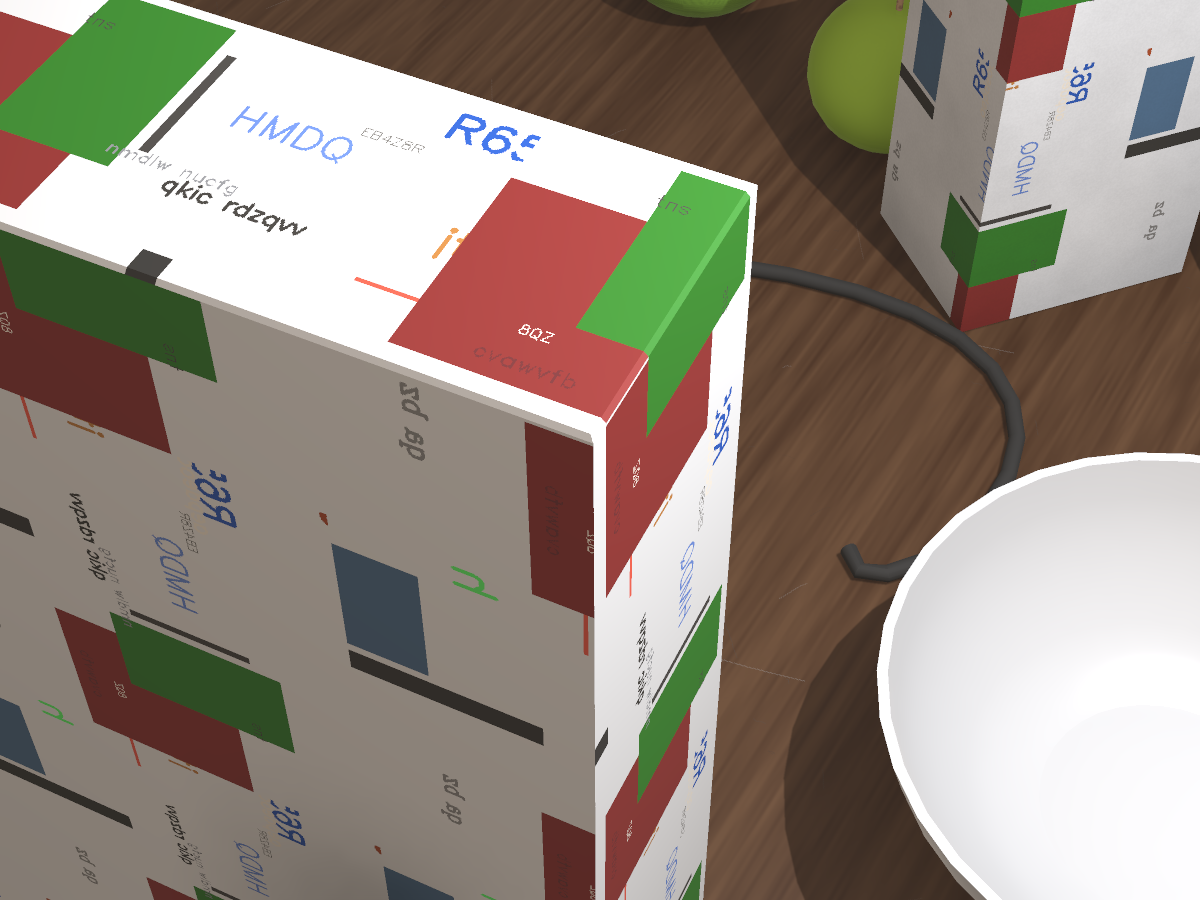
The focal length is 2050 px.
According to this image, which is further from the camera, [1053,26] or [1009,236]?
[1009,236]

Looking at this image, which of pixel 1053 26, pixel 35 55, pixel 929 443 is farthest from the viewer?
pixel 929 443

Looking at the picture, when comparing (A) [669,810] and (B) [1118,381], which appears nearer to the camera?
(A) [669,810]

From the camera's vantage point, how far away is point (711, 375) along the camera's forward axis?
1.080 ft

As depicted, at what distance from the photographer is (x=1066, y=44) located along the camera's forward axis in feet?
2.070

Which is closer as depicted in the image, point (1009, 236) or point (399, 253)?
point (399, 253)

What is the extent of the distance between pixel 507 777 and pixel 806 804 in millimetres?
250

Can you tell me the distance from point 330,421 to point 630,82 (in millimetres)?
524

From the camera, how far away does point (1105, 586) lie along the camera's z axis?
0.618 meters

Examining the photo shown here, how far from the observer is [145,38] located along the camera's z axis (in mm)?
339

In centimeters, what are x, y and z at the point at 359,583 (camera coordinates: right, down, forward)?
(-3.9, 2.2, 33.7)

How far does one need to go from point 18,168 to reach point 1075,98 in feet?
1.365

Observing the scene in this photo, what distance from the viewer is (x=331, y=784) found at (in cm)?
39.5

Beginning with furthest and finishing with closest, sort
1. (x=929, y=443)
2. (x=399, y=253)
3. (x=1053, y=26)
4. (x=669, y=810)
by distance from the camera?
(x=929, y=443)
(x=1053, y=26)
(x=669, y=810)
(x=399, y=253)

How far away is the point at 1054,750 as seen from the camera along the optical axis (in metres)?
0.603

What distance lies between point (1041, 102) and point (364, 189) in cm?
38.1

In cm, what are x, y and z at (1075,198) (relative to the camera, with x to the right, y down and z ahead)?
(15.9, -8.4, 68.7)

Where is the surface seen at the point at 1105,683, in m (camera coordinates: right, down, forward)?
(0.152, 0.070, 0.616)

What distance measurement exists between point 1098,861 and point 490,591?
317 millimetres

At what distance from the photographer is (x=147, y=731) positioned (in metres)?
0.416

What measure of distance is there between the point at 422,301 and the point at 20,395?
8.4 centimetres

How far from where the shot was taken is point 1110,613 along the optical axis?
0.619m

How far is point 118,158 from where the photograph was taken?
319mm
